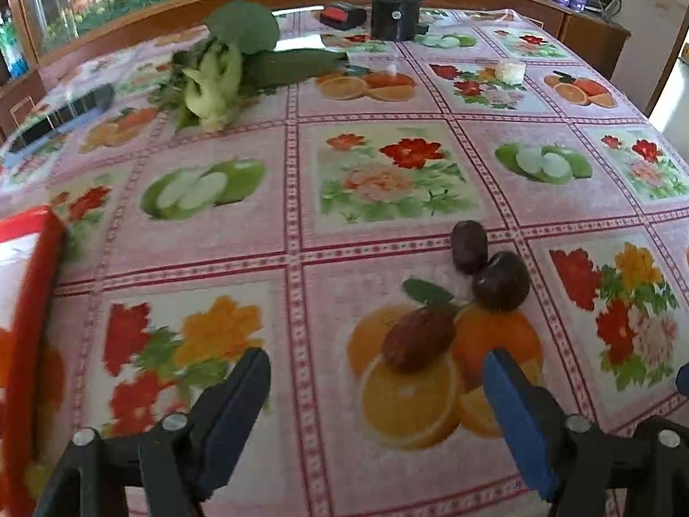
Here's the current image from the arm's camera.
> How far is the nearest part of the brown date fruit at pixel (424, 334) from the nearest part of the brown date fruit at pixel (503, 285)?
18 millimeters
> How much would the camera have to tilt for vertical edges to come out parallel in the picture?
55°
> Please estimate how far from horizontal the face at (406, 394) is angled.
0°
